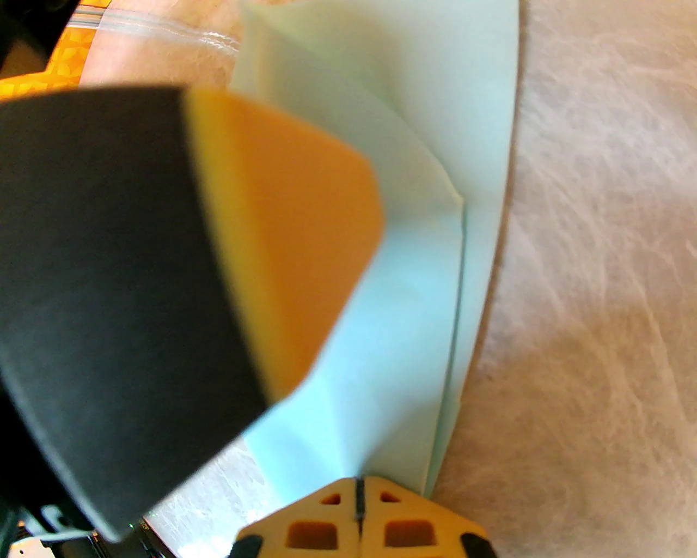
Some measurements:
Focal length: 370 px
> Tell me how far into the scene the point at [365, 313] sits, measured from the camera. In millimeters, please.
It's roughly 84 mm from the lens.
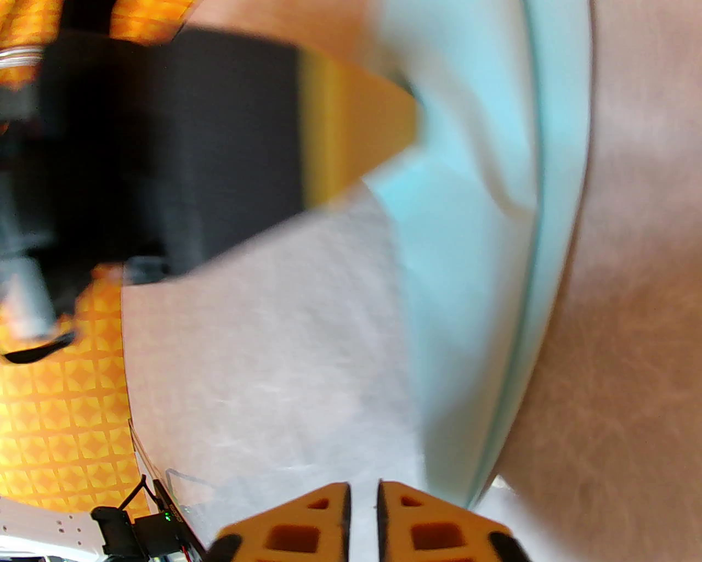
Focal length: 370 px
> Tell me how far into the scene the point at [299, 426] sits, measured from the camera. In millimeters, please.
It's roughly 159 mm from the lens.
